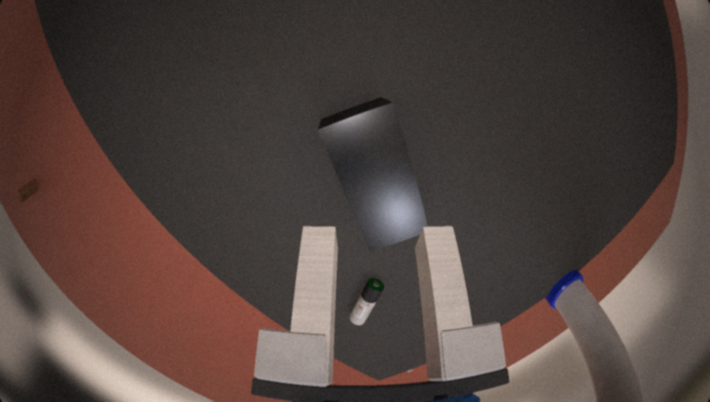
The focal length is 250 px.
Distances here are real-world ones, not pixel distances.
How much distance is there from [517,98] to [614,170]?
0.870 ft

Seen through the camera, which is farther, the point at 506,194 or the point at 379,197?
the point at 506,194

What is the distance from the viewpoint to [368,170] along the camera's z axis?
0.17 meters

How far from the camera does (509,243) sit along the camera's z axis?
283mm

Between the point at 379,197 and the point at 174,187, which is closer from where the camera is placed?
the point at 379,197

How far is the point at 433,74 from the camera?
0.613 ft

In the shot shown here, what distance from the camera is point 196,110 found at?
183mm

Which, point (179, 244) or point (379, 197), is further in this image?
point (179, 244)

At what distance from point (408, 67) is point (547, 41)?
0.535 feet

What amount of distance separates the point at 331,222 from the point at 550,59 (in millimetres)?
289

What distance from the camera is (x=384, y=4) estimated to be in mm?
157

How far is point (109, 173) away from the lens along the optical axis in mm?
1085

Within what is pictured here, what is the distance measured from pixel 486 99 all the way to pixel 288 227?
0.749ft

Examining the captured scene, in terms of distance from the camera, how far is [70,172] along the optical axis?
1.02 metres

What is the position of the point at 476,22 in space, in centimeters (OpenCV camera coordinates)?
(10.6, -15.6, 16.4)

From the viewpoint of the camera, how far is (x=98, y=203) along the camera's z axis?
116.6 centimetres

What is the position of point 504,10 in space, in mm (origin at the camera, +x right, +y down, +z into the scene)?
(138, -175, 156)
